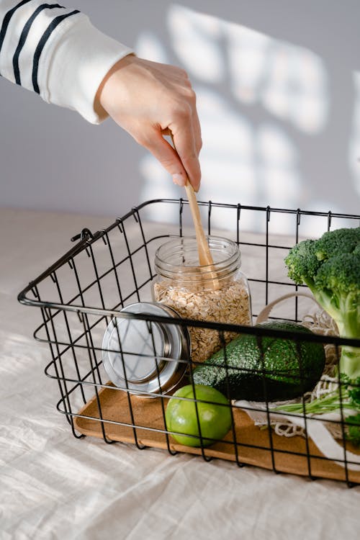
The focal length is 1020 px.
The wooden spoon at (x=199, y=232) lies at roughly 908 millimetres from the camera.
The width of the avocado at (x=267, y=368) is 64 millimetres.
A gripper closing on the glass jar at (x=203, y=289) needs an opening of about 102 millimetres.
The metal jar lid at (x=145, y=351) measures 81 millimetres across.
In the real world, the longest dimension of the avocado at (x=267, y=368) is about 113 millimetres.
